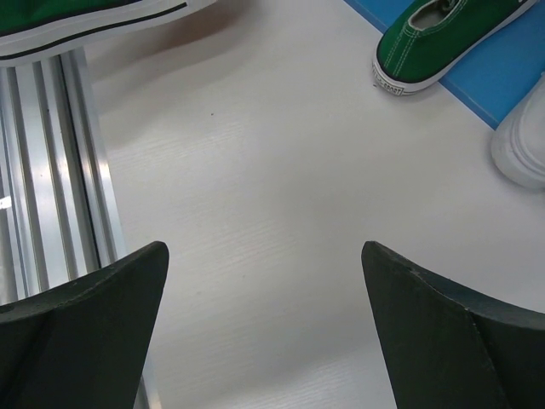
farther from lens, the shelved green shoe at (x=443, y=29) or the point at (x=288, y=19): The point at (x=288, y=19).
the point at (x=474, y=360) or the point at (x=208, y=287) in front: The point at (x=474, y=360).
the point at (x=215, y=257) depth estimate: 32 cm.
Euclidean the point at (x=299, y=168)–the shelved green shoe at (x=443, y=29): 18 cm.
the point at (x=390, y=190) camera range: 32 cm.
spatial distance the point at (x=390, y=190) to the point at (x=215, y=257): 18 cm.
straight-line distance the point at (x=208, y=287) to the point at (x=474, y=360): 27 cm.
